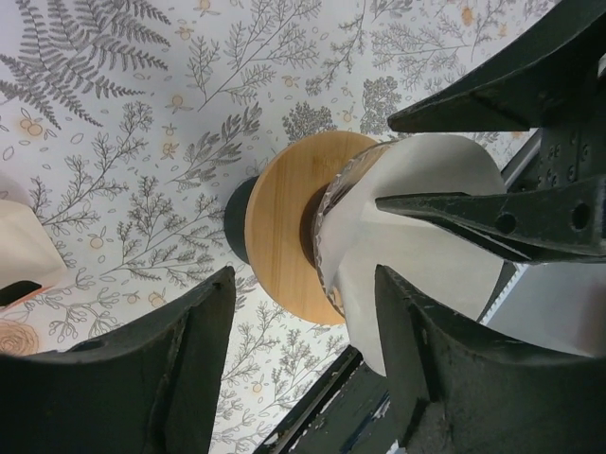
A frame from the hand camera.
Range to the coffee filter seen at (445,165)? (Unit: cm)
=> 16.8 cm
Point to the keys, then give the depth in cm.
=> not found
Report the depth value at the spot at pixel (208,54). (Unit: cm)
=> 32.3 cm
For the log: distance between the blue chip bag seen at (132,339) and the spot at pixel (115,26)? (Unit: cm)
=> blue chip bag not visible
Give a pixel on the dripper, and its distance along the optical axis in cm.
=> (284,236), 21.4 cm
